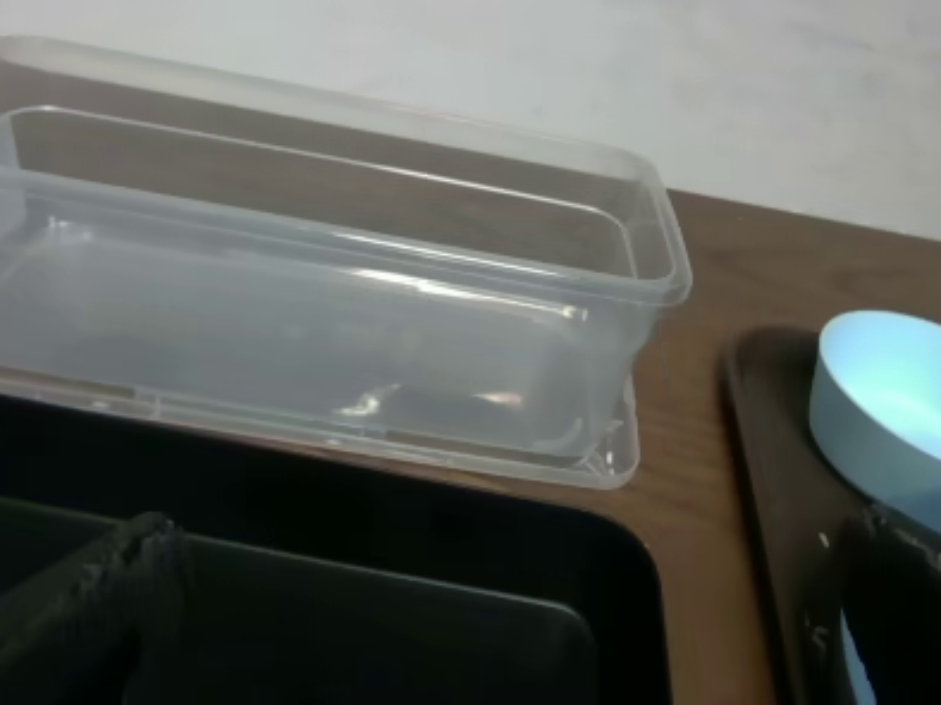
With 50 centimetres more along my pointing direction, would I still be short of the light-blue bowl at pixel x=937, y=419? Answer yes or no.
no
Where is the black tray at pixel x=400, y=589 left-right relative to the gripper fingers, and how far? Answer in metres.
left by 0.038 metres
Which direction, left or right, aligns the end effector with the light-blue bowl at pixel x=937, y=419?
right
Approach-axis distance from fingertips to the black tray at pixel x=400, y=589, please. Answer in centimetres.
12.7 centimetres
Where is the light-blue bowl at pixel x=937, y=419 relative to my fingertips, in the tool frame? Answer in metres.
right by 0.225 metres, down by 0.174 metres, forward by 0.260 metres
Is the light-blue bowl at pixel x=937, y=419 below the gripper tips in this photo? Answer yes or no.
no
